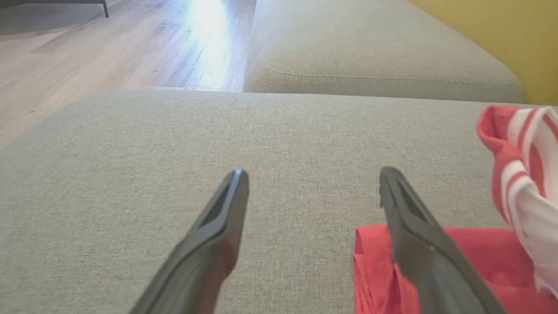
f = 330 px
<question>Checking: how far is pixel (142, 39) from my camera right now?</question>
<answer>1717mm.</answer>
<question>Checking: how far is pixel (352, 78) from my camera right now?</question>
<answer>588mm.</answer>
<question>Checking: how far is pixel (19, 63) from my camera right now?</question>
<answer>1414mm.</answer>
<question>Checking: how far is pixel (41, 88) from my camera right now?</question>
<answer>1236mm.</answer>
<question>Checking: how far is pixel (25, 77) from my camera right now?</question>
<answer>1302mm.</answer>
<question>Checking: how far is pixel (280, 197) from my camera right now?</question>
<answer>261mm.</answer>
